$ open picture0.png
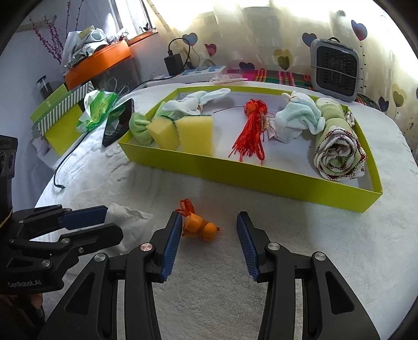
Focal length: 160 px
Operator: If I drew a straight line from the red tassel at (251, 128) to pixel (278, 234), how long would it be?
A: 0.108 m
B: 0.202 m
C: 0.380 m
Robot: A: 0.108 m
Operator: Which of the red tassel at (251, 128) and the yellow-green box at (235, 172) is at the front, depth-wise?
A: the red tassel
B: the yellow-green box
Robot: B: the yellow-green box
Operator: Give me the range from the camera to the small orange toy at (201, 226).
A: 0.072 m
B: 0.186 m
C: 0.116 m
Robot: C: 0.116 m
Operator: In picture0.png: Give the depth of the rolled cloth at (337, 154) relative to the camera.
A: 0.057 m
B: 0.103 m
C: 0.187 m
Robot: B: 0.103 m
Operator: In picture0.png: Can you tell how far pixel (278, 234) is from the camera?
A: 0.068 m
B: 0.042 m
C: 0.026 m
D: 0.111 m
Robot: D: 0.111 m
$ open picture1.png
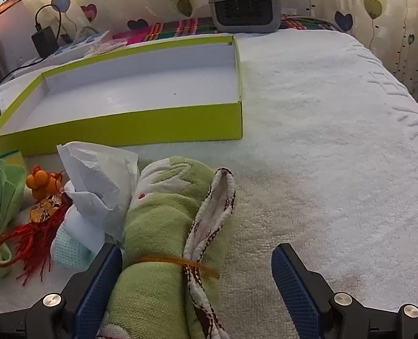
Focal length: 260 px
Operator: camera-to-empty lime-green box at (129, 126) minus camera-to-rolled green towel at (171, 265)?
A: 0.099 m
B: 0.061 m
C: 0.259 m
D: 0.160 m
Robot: A: 0.099 m
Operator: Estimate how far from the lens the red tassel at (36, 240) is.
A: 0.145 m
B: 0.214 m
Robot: A: 0.145 m
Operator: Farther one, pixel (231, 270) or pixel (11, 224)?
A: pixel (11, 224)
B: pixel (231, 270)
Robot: A: pixel (11, 224)
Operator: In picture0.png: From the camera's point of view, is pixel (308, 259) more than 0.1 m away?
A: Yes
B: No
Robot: B: No
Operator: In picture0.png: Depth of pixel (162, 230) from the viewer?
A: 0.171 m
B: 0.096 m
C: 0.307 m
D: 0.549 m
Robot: B: 0.096 m
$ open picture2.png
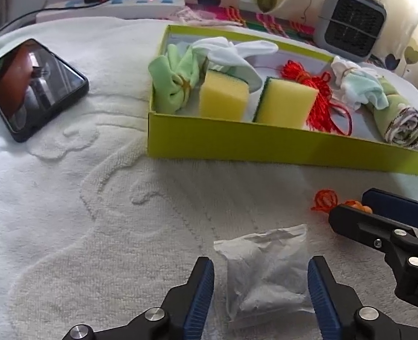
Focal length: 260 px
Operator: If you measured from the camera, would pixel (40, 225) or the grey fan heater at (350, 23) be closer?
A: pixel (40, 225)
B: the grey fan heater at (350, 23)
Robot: A: pixel (40, 225)
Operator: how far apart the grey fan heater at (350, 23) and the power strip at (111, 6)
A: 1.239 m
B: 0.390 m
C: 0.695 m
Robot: B: 0.390 m
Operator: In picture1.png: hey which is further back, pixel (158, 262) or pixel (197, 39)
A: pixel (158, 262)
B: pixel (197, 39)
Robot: B: pixel (197, 39)
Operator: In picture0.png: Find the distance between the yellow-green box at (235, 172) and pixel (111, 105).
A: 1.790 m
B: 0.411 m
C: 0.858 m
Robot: B: 0.411 m
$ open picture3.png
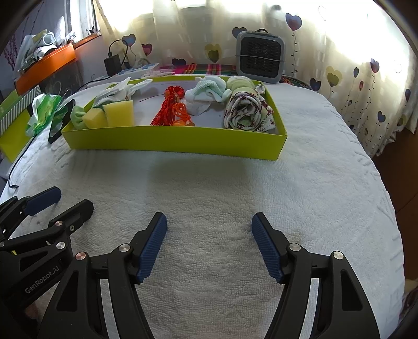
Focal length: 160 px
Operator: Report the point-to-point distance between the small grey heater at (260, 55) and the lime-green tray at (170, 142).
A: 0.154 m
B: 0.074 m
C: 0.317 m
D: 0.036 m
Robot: C: 0.317 m
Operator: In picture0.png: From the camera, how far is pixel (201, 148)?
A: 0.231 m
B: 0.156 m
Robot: B: 0.156 m
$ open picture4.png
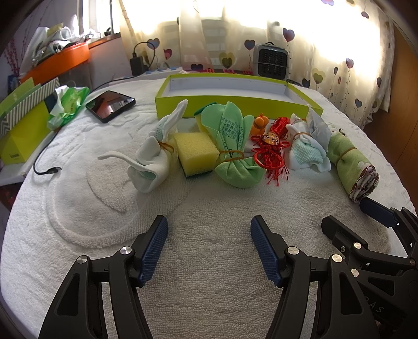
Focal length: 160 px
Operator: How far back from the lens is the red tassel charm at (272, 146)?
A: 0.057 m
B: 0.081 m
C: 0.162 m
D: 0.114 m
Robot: C: 0.162 m
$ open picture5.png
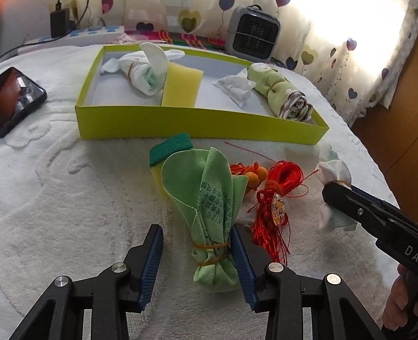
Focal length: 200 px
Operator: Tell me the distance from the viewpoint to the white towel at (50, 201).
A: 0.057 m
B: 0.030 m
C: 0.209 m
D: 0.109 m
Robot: D: 0.109 m
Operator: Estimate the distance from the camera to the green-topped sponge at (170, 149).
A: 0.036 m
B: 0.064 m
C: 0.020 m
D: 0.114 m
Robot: D: 0.114 m
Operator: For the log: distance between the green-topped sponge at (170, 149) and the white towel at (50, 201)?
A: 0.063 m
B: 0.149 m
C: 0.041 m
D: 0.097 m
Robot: D: 0.097 m
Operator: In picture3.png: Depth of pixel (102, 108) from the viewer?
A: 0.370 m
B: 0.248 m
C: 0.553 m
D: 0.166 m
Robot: D: 0.166 m
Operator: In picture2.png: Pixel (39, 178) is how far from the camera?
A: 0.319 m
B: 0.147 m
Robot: B: 0.147 m
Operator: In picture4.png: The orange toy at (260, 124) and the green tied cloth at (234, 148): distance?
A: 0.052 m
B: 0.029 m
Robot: A: 0.052 m
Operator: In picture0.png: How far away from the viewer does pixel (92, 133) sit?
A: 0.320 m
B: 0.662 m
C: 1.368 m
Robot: A: 0.320 m
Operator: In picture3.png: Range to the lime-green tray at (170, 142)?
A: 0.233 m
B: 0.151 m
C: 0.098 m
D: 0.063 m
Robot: B: 0.151 m
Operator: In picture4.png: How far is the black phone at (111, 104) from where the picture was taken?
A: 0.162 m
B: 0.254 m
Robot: B: 0.254 m
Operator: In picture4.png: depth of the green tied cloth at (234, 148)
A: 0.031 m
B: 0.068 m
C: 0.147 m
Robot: C: 0.147 m
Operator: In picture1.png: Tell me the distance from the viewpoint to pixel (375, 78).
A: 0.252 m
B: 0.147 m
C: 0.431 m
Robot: A: 0.252 m
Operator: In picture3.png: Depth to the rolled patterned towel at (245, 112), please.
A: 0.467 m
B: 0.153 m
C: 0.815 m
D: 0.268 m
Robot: B: 0.153 m
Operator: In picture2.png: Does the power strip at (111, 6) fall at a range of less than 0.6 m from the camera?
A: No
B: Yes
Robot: B: Yes
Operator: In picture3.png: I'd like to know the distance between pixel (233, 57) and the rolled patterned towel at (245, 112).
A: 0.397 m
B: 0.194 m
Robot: A: 0.397 m
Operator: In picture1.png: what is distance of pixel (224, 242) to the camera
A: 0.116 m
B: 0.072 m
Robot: A: 0.116 m
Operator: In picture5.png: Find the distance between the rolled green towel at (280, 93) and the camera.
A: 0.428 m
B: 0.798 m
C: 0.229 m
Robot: C: 0.229 m
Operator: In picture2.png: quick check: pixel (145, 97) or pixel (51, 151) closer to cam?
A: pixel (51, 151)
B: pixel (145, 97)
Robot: A: pixel (51, 151)
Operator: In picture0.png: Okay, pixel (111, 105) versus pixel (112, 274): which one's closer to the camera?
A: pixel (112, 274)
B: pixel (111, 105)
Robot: A: pixel (112, 274)
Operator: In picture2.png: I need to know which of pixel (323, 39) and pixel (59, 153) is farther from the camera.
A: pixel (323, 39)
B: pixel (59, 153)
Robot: A: pixel (323, 39)
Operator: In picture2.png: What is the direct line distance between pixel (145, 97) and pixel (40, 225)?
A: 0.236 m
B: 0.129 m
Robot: B: 0.129 m
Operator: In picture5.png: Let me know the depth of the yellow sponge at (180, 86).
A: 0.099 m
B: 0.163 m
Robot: B: 0.163 m
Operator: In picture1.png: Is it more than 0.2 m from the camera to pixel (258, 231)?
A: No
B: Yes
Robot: A: No
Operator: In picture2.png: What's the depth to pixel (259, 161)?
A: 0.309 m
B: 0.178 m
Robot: B: 0.178 m
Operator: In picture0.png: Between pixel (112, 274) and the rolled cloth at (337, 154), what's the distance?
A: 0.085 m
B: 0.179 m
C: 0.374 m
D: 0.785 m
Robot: B: 0.179 m
